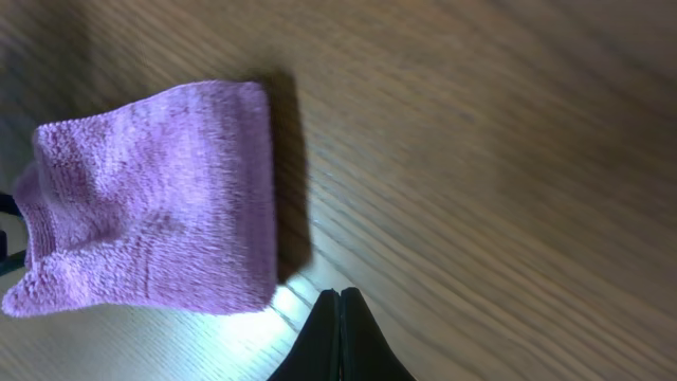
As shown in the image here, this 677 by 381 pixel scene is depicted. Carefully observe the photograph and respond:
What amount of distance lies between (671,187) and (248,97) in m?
0.193

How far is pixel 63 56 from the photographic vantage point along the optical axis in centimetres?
22.5

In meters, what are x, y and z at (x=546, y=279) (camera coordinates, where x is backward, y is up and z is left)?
(-0.163, -0.044, -0.101)

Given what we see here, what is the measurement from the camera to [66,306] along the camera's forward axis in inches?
7.20

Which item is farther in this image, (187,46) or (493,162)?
(187,46)

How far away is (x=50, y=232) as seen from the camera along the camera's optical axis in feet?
0.651

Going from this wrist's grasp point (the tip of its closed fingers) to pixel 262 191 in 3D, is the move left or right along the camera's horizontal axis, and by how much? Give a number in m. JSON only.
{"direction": "left", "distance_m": 0.036}

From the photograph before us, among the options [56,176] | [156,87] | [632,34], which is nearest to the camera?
[632,34]

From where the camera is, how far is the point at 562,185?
0.156m

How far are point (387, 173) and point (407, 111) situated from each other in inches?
1.27

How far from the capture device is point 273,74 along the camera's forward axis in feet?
0.615

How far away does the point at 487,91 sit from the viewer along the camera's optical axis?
0.160 meters

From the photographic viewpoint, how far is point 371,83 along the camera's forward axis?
17.4cm

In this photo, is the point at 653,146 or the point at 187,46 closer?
the point at 653,146

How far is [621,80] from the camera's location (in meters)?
0.146

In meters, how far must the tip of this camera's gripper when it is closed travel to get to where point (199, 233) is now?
0.091

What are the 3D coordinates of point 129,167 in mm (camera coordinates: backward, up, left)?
(-174, 11, 105)

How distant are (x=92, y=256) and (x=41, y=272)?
3.4 centimetres

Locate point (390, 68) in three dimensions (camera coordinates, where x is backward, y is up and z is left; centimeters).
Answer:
(-17.1, 6.0, -2.8)

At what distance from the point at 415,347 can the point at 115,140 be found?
0.629ft

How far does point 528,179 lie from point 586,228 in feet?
0.110

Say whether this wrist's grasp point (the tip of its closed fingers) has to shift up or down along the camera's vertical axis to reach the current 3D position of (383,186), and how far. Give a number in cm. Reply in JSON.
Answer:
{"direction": "up", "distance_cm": 3.6}

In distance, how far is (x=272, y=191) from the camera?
182 mm

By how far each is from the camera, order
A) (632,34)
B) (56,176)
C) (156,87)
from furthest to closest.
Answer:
(156,87), (56,176), (632,34)

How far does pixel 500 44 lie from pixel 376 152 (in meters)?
0.076

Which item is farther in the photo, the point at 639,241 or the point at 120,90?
the point at 120,90

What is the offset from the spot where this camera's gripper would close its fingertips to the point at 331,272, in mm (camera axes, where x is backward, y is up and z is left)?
(-97, -12, 2)
